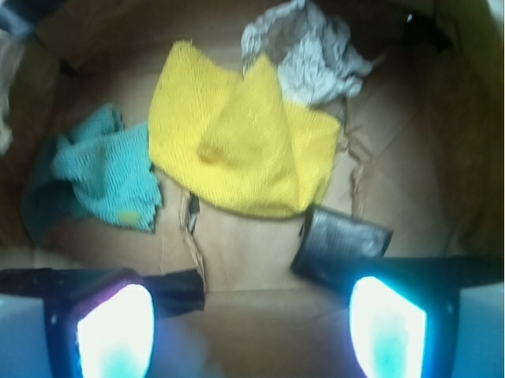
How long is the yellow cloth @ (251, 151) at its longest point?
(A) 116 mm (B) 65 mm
A
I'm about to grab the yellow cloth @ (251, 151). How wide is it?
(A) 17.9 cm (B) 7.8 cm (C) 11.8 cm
B
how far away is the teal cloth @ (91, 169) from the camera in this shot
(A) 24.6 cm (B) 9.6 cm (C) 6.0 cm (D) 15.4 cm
D
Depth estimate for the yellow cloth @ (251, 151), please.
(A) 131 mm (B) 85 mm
A
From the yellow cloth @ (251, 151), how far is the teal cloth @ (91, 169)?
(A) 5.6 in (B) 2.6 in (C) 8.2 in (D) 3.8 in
D
